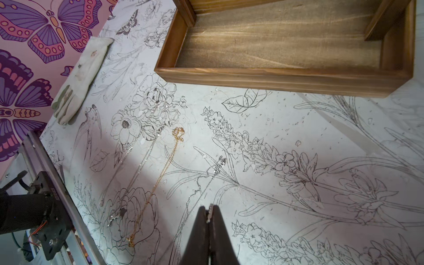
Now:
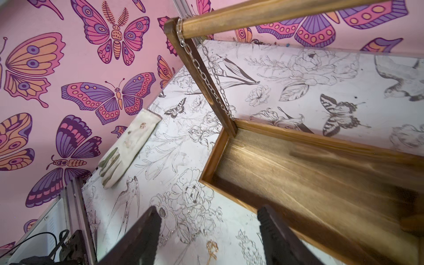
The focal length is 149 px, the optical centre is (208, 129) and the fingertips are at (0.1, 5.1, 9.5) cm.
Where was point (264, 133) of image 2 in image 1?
[226, 8]
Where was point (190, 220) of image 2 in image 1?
[154, 119]
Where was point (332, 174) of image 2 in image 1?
[297, 18]
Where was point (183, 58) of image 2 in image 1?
out of view
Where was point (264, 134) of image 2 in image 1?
[226, 9]
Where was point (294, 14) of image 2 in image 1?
out of view
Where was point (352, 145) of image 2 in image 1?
out of view
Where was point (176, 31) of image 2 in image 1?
out of view
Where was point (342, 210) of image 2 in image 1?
[307, 47]
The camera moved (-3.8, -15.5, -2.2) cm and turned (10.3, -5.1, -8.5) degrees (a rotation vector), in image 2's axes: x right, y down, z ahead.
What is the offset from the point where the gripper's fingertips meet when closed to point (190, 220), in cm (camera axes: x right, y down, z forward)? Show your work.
In image 1: (154, 119)
Lens distortion: small, but non-square pixels can throw off triangulation
Depth by eye ≈ 30.9 cm
Right of the camera ≈ -3.6 cm
Down from the camera ≈ 17.5 cm
Offset = (right, down, depth) - fingertips = (-3.6, 17.5, 30.9) - (0.1, 5.1, 9.5) = (-3.7, 12.4, 21.4) cm
Would the fingertips close on that exact spot? no
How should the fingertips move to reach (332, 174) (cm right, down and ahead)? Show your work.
In image 1: (297, 18)
Lens distortion: small, but non-square pixels can throw off triangulation
Depth by eye ≈ 24.4 cm
Right of the camera ≈ 20.4 cm
Down from the camera ≈ 6.8 cm
Offset = (right, down, depth) - fingertips = (20.4, 6.8, 24.4) - (0.1, 5.1, 9.5) = (20.3, 1.7, 14.9) cm
Would the fingertips close on that exact spot? no
